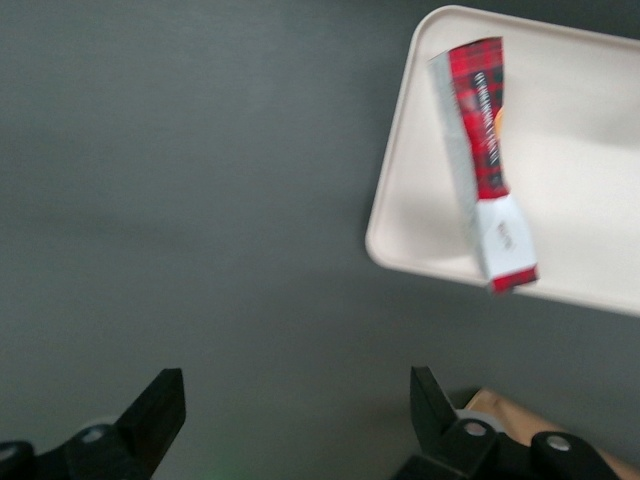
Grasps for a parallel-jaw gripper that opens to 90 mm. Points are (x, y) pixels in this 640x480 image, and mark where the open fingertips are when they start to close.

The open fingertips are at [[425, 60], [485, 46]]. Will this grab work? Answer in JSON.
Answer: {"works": false, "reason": "off_balance"}

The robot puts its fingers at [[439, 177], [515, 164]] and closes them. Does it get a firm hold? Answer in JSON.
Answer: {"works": true}

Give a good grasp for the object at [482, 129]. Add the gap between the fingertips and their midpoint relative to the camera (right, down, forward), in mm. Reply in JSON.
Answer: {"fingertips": [[450, 179], [504, 163]], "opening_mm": 47, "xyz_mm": [133, -64, 334]}

